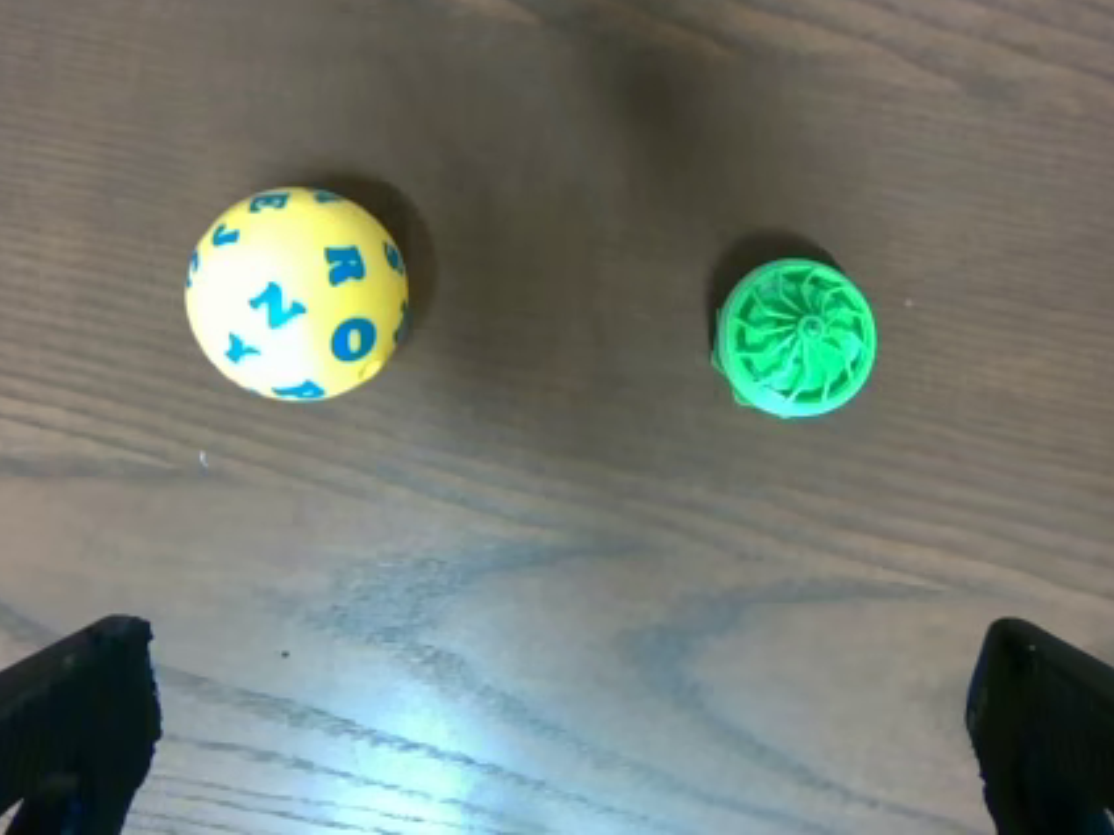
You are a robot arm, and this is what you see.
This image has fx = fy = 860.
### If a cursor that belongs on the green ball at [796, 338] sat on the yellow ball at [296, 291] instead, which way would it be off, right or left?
left

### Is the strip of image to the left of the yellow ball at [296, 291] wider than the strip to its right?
no

